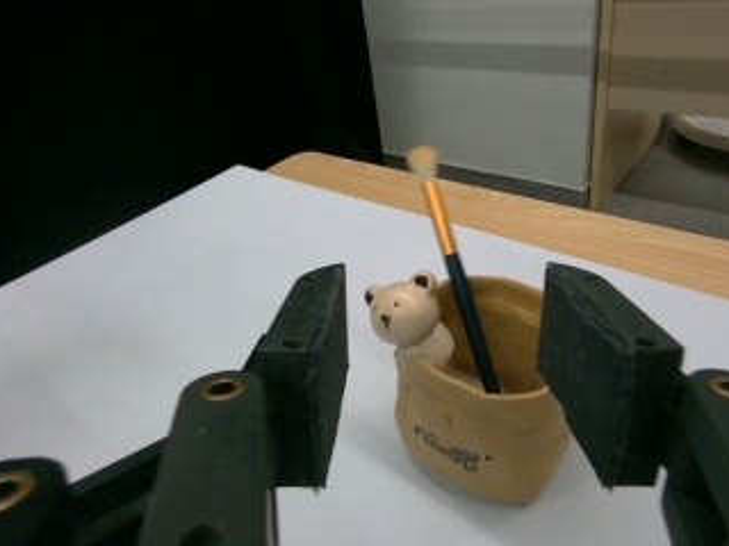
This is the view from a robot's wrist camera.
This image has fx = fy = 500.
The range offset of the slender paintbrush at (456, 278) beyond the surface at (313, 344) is 13.0 cm.
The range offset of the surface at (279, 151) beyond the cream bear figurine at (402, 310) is 139.6 cm.
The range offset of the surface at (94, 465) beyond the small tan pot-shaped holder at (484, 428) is 9.7 cm.
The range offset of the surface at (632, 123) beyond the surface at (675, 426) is 139.7 cm.
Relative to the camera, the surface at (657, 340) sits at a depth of 7.0 cm.
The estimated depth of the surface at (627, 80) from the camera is 119.8 cm.
